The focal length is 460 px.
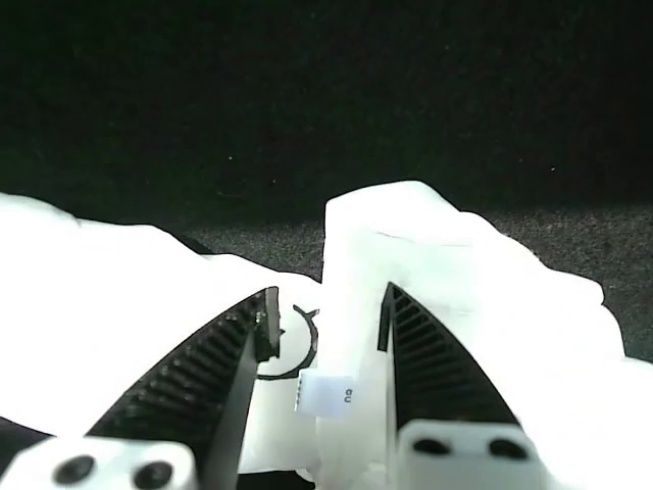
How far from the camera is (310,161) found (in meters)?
0.150

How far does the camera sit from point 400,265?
0.146 metres

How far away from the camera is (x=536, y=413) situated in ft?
0.544

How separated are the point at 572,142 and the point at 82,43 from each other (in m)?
0.155

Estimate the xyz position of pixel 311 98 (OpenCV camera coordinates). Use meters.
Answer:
(-0.001, -0.043, 0.144)

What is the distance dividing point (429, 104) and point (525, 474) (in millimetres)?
107

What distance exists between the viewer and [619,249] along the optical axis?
0.519 ft

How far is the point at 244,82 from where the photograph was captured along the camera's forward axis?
14.3 centimetres

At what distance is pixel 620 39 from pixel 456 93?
51 mm

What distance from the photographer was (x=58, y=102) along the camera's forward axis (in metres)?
0.145

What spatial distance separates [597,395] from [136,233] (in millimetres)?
169

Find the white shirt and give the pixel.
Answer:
(449,265)

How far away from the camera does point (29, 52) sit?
0.459ft

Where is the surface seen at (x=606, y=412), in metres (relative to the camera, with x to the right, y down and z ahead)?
(0.104, 0.062, 0.165)

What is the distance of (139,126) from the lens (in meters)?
0.147
